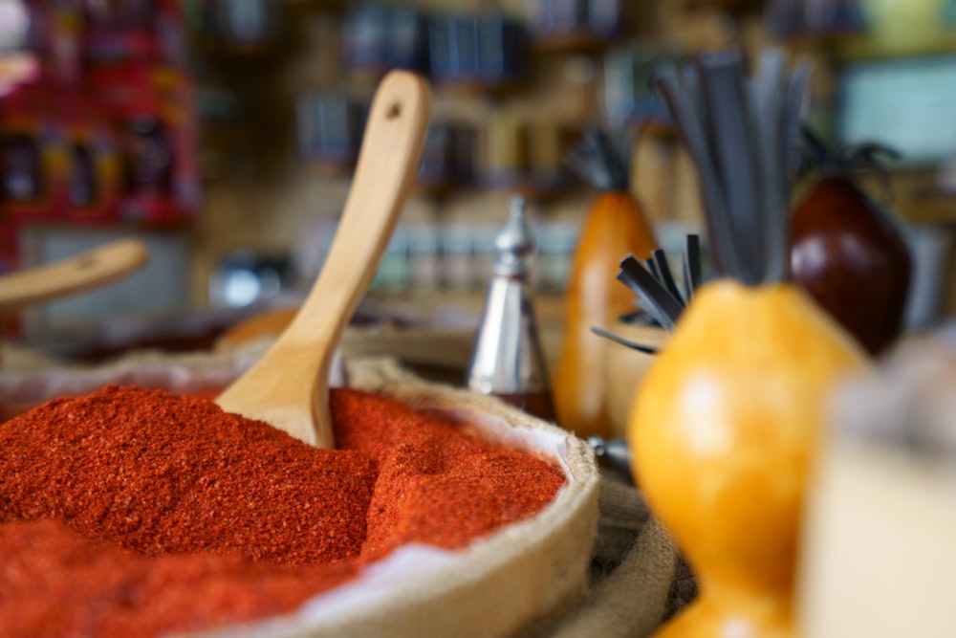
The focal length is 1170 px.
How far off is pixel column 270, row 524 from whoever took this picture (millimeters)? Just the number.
625
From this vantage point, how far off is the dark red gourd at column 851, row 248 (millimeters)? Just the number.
856
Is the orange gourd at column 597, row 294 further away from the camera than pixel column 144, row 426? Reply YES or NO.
YES
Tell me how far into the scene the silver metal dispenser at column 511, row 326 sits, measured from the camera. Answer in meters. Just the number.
0.797
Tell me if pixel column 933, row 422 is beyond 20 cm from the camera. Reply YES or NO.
YES
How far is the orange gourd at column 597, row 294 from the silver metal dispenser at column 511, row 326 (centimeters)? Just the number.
8.9
